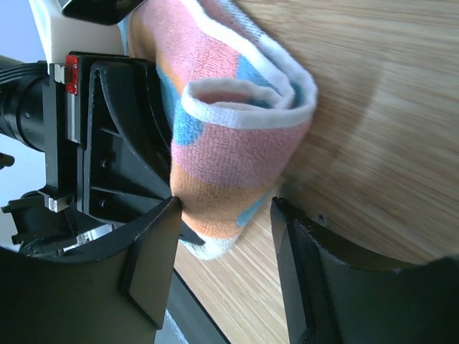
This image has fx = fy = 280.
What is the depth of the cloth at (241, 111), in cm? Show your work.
Physical span ≈ 6.2 cm
Endpoints: (173, 131), (317, 90)
Apparent span = √((317 - 173)² + (131 - 90)²) = 150 px
Depth = focal length · physical span / apparent span = 280 · 6.2 / 150 = 11.6 cm
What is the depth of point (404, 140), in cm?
9.3
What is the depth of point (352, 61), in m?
0.10
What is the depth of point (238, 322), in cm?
24.0
